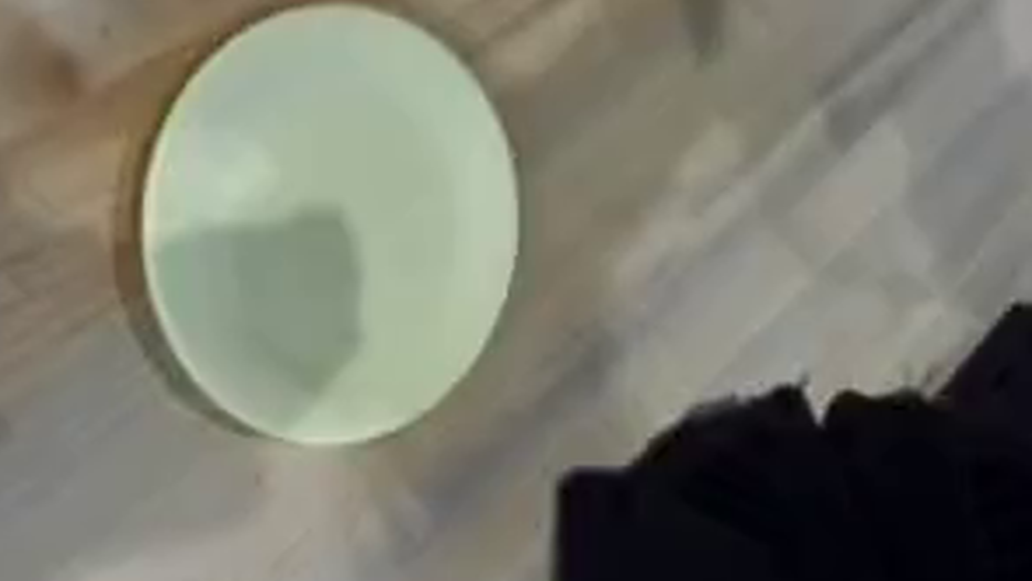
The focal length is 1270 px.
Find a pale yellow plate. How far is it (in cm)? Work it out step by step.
Pixel: (330, 218)
Edge pixels: (328, 8), (328, 442)
Span in the image = 442 - 8 = 434 px
Actual span ≈ 11.3 cm
Depth = focal length × actual span / span in the image = 1270 × 11.3 / 434 = 33.1 cm
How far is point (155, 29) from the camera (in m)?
0.30
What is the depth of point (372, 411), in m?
0.35
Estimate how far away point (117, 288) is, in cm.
30.0
